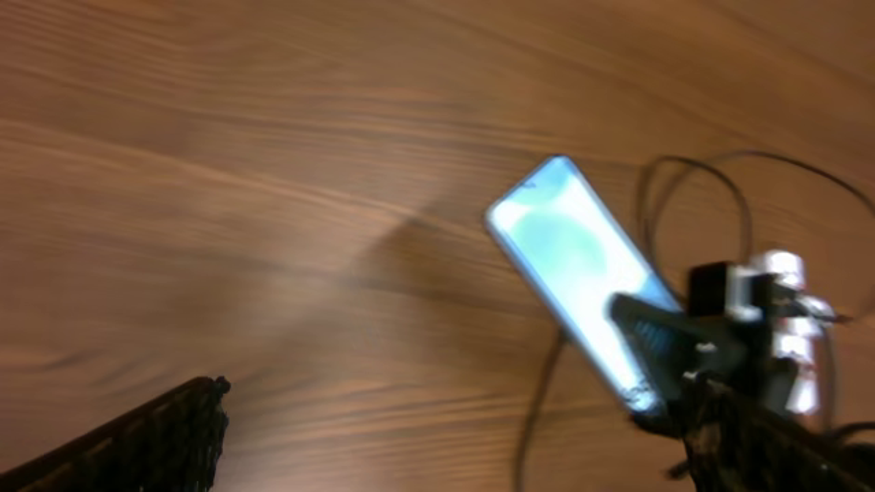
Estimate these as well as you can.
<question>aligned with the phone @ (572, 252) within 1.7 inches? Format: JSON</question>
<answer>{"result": false}</answer>
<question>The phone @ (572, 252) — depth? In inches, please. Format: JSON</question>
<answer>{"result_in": 10.9}</answer>
